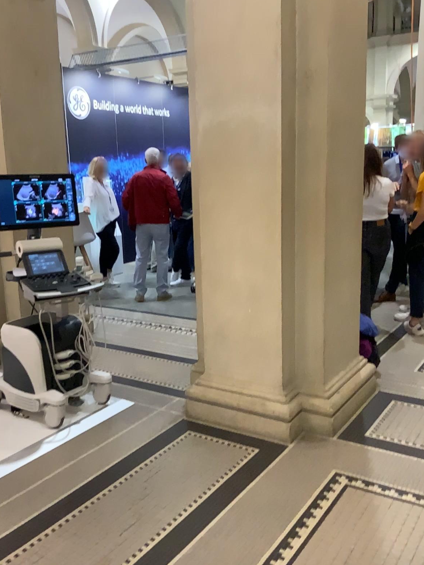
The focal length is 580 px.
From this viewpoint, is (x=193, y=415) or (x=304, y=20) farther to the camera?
(x=193, y=415)

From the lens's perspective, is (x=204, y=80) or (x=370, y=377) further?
(x=370, y=377)

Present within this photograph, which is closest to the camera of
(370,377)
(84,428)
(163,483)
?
(163,483)

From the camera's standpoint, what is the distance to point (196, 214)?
134 inches

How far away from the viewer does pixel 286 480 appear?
9.45ft

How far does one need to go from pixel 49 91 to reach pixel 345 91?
2.72m

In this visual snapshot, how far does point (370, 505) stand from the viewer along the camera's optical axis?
104 inches

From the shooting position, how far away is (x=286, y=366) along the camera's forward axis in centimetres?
343

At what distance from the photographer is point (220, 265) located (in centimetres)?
341

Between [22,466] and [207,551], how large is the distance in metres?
1.22

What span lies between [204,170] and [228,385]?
1279 millimetres

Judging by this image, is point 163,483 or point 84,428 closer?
point 163,483

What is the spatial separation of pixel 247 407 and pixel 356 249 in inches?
45.1

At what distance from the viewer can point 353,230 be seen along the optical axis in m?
3.44

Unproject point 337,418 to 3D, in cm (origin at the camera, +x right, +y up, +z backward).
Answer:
(74, -80, -341)

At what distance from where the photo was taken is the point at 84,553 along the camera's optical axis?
2.36 meters

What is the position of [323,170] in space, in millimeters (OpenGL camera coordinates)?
(638, 638, -3307)

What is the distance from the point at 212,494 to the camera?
109 inches

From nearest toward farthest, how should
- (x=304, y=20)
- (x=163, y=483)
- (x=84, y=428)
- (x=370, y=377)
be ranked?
(x=163, y=483)
(x=304, y=20)
(x=84, y=428)
(x=370, y=377)

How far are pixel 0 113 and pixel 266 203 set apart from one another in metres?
2.43

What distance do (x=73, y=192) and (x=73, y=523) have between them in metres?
2.07

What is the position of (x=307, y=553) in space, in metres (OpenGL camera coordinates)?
(0.38, -1.08, -2.32)

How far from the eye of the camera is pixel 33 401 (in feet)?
11.4
